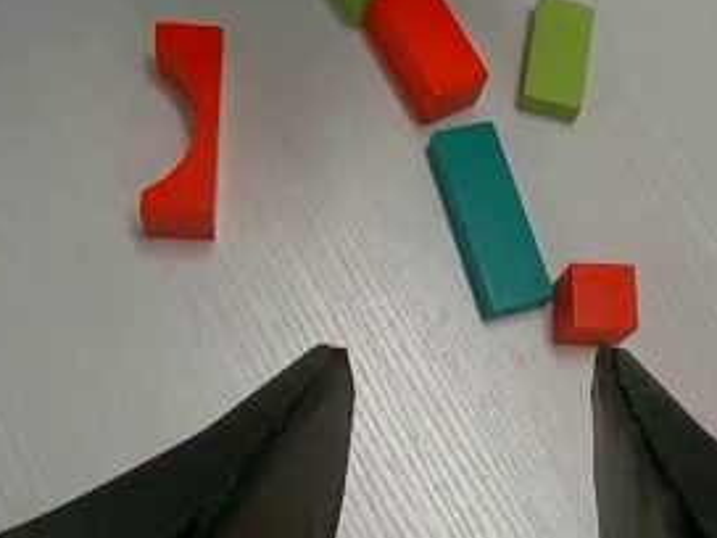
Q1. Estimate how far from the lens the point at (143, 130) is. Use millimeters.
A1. 401

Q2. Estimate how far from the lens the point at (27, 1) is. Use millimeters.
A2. 414

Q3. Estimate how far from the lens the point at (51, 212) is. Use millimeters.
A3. 388

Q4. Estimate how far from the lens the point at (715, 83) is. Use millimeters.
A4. 435

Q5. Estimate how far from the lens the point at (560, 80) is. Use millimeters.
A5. 413

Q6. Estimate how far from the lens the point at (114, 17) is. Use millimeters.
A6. 416

